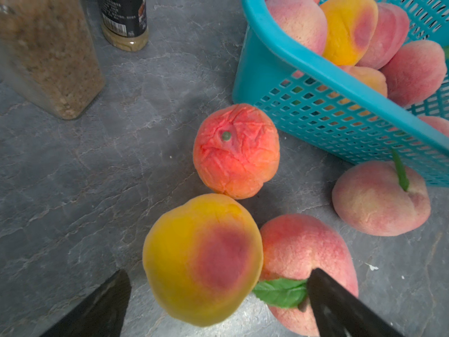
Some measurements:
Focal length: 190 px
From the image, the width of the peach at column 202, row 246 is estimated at 68 millimeters.
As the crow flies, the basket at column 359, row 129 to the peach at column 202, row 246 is 163 millimeters.
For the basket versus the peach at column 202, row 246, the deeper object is the basket.
